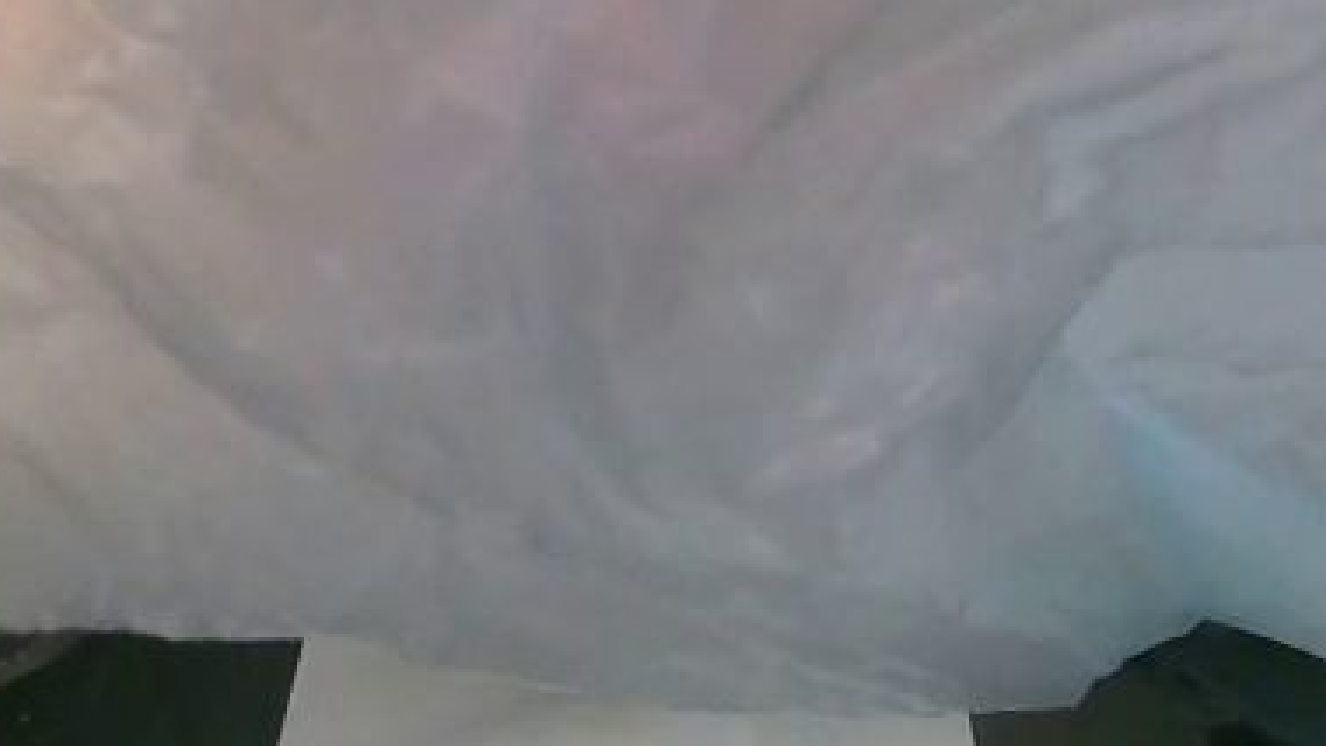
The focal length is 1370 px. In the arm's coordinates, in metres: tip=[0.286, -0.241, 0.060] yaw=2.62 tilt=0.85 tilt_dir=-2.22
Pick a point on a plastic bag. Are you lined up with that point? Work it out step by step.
Plastic bag: at (680, 159)
Where the gripper would land if lowered straight down: (629, 490)
Offset right in the picture ≈ -0.003 m
Offset up in the picture ≈ 0.032 m
Picture right, in the arm's axes = (cos(yaw), sin(yaw)) = (cos(2.62), sin(2.62)) = (-0.867, 0.498)
Picture up, in the arm's axes = (-sin(yaw), cos(yaw)) = (-0.498, -0.867)
Move = offset right * picture right + offset up * picture up = -0.003 * (-0.867, 0.498) + 0.032 * (-0.498, -0.867) = (-0.013, -0.029) m
Goal = tip + move = (0.286, -0.241) + (-0.013, -0.029) = (0.273, -0.270) m
Distance to move = sqrt((-0.013)^2 + (-0.029)^2) = 0.032 m
Lined up (within 0.02 m)? 0.032 >= 0.02, so no
